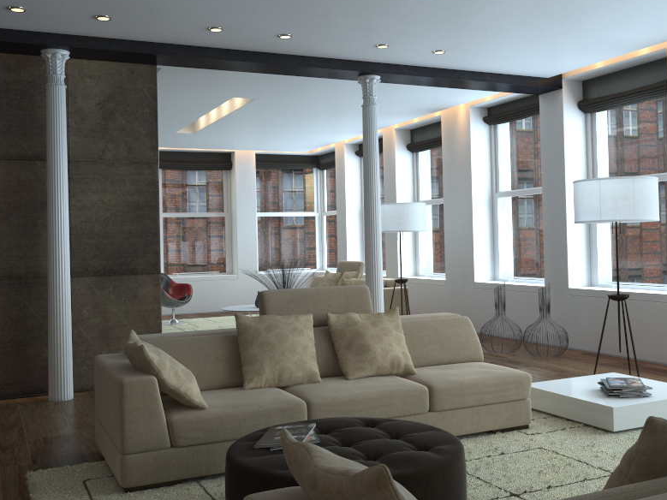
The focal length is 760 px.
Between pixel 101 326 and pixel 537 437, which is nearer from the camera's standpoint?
pixel 537 437

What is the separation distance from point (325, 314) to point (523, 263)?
5.18 m

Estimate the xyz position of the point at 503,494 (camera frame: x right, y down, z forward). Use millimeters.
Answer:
(809, 1164, 3642)

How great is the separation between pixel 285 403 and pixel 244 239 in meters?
10.3

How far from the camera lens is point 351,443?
3423 millimetres

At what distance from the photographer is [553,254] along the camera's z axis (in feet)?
28.2

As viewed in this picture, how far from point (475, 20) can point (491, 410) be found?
3114mm

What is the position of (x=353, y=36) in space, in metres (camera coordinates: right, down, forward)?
(0.17, -1.82, 6.42)

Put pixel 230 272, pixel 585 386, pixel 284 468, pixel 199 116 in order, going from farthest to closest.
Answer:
1. pixel 230 272
2. pixel 199 116
3. pixel 585 386
4. pixel 284 468

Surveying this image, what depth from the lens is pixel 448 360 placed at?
17.1 ft

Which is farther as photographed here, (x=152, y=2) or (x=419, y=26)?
(x=419, y=26)

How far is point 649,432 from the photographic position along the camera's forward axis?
178 cm

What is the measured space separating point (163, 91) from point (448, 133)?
3991 millimetres

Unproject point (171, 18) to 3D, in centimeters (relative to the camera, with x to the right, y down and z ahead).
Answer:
(-124, -178, 581)

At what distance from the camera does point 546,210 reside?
866cm

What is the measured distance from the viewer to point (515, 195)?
967 cm

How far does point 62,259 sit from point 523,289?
5.31 m

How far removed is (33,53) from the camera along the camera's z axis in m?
6.39

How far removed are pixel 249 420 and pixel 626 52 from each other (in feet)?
17.4

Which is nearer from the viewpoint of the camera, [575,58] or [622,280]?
[575,58]

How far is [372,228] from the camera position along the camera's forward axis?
24.6ft

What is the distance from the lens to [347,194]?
13.5m

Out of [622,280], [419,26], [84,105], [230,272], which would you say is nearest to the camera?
[419,26]
